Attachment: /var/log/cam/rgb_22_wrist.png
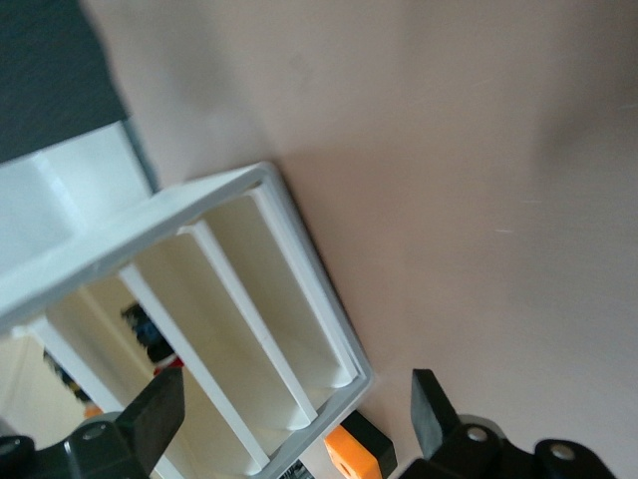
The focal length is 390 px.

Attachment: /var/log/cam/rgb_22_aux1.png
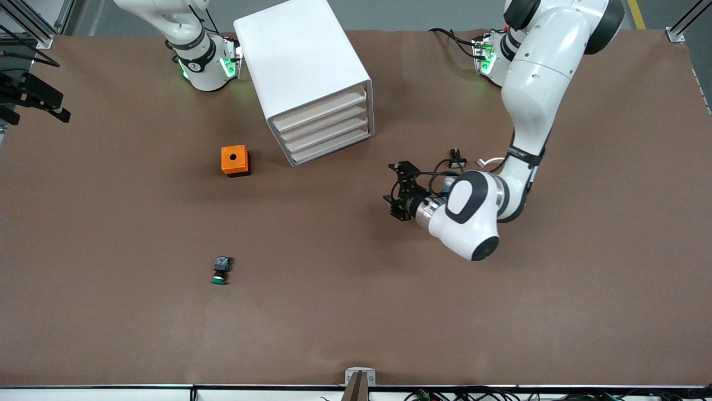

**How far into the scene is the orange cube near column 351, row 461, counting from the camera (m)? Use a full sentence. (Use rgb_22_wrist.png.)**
The scene depth at the orange cube near column 351, row 461 is 0.521 metres.

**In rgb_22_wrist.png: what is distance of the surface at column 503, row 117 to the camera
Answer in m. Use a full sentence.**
The estimated depth of the surface at column 503, row 117 from the camera is 0.177 metres.

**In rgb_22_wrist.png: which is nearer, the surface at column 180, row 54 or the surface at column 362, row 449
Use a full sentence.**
The surface at column 180, row 54 and the surface at column 362, row 449 differ in depth, and the closer of them is the surface at column 180, row 54.

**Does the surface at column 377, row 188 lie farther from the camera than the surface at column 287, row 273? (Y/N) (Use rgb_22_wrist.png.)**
N

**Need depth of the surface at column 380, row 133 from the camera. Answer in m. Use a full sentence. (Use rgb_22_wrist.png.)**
The photo places the surface at column 380, row 133 at a depth of 0.242 metres.

